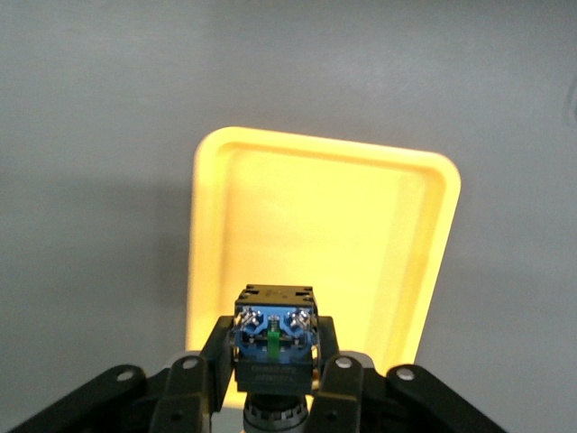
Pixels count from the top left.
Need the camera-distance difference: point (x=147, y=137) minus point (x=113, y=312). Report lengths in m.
-0.060

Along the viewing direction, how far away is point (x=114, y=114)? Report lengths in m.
0.357

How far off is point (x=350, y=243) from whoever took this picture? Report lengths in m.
0.391

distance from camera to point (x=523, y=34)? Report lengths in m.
0.332

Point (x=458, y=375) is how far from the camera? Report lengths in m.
0.445

